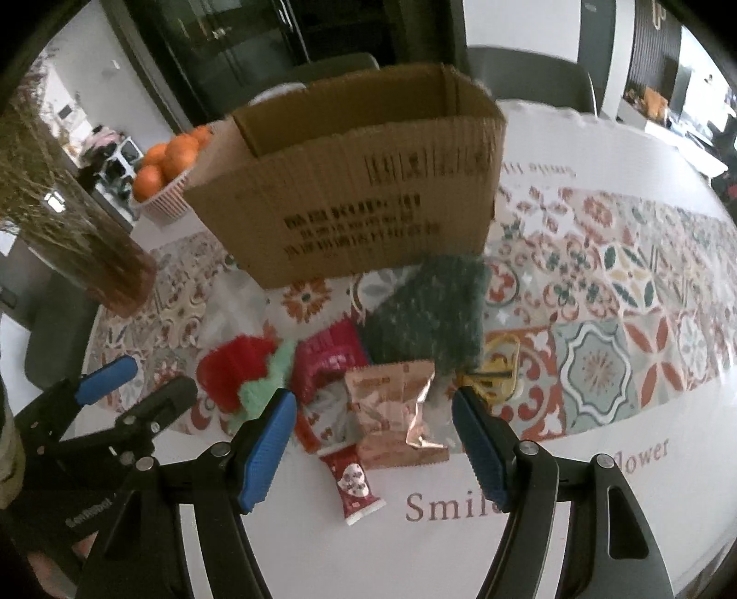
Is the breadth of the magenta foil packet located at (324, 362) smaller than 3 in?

Yes

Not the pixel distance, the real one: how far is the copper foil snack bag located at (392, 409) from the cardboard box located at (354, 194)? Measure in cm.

Approximately 15.0 cm

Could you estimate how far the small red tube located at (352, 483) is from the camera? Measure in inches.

Approximately 7.3 in

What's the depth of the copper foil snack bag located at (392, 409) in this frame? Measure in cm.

Approximately 18.5 cm

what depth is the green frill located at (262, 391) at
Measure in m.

Approximately 0.187 m

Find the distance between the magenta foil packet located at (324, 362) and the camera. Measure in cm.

Approximately 22.0 cm

